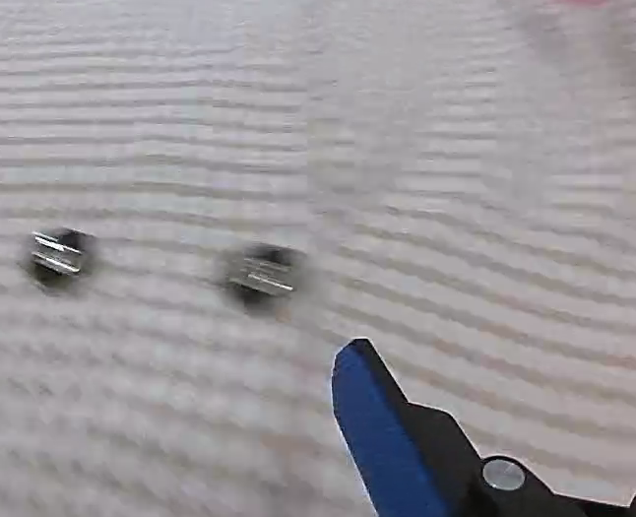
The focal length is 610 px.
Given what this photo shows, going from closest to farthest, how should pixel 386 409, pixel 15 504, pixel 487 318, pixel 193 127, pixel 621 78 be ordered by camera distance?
pixel 386 409 < pixel 15 504 < pixel 487 318 < pixel 193 127 < pixel 621 78

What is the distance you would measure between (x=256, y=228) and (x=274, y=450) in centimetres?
8.4

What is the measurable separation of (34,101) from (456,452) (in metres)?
0.260

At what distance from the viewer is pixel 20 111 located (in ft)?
0.856

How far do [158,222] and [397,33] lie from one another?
0.178 metres

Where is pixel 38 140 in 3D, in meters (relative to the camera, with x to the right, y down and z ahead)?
(-0.126, -0.054, 0.251)

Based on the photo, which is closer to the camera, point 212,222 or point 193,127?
point 212,222

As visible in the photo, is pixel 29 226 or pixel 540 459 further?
pixel 29 226

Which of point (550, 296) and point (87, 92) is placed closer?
point (550, 296)

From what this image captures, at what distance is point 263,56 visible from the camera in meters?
0.291

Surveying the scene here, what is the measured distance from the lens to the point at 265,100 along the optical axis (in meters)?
0.269

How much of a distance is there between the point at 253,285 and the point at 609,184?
0.534 feet

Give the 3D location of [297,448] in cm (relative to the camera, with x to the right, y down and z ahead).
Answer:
(-0.4, 5.6, 17.5)

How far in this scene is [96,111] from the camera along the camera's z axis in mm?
262

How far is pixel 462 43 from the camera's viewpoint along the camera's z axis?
1.024 feet

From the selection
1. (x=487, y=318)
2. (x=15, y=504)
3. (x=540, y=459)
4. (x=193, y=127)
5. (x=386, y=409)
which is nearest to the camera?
(x=386, y=409)

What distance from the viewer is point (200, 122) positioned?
258 millimetres

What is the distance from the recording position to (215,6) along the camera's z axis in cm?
32.2

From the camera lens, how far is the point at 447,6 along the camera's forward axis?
0.338 meters

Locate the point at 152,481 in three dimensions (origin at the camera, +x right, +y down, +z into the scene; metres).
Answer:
(-0.045, 0.066, 0.164)

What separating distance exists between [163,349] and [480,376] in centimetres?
10.5

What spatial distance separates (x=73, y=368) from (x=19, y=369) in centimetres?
1.9

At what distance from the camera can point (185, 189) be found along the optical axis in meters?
0.234
